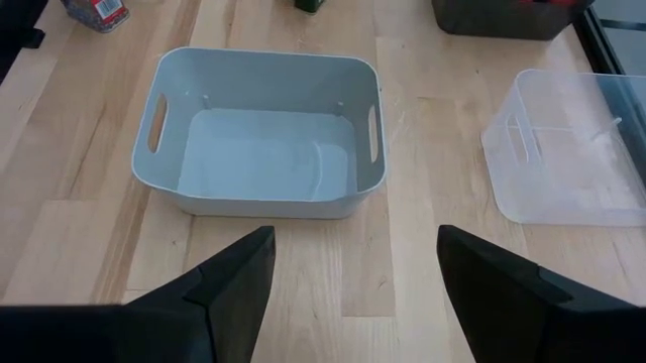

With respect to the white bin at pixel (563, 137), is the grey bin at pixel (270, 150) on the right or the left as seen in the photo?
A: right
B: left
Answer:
B
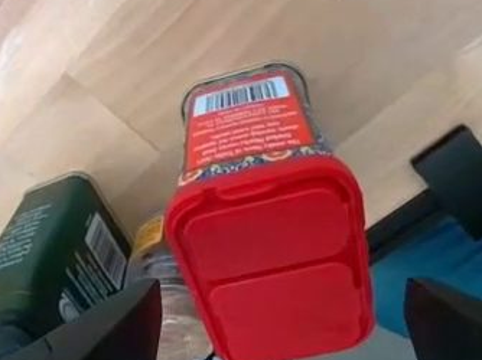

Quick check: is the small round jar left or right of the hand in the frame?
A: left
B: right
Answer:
A
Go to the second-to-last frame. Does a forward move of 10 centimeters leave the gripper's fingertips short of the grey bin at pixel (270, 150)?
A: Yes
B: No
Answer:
A
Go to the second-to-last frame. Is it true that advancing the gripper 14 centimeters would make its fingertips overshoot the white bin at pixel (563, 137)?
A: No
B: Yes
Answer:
A
